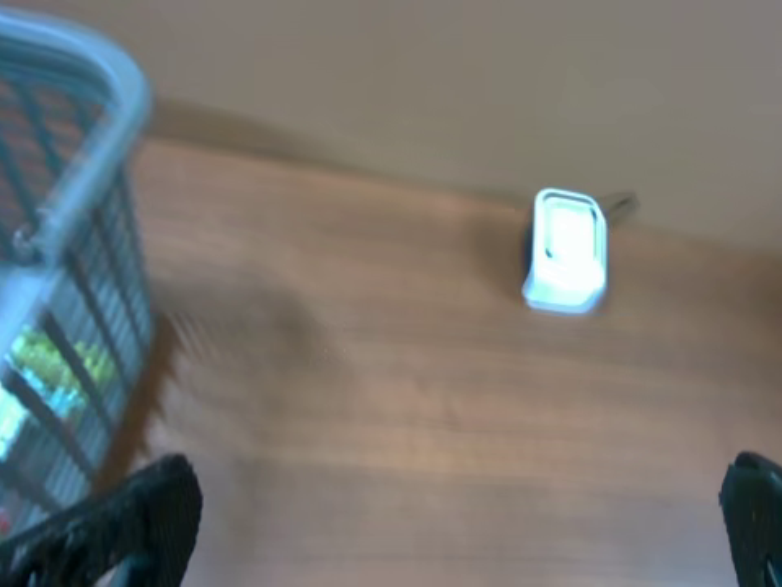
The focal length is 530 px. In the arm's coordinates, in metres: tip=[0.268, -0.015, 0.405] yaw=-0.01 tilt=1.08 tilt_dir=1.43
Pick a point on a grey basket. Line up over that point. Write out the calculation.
Grey basket: at (44, 88)
Going straight down, the gripper lands: below the image
Offset right in the image ≈ -0.243 m
Offset up in the image ≈ 0.280 m
Image right, in the arm's axes = (cos(yaw), sin(yaw)) = (cos(-0.01), sin(-0.01)) = (1.000, -0.010)
Image up, in the arm's axes = (-sin(yaw), cos(yaw)) = (0.010, 1.000)
Move = offset right × image right + offset up × image up = -0.243 × (1.000, -0.010) + 0.280 × (0.010, 1.000) = (-0.240, 0.282) m
Target = tip + move = (0.268, -0.015) + (-0.240, 0.282) = (0.028, 0.267) m
Distance to move = √((-0.240)² + 0.282²) = 0.370 m
Lined up before moving (within 0.02 m)? 0.370 ≥ 0.02, so no
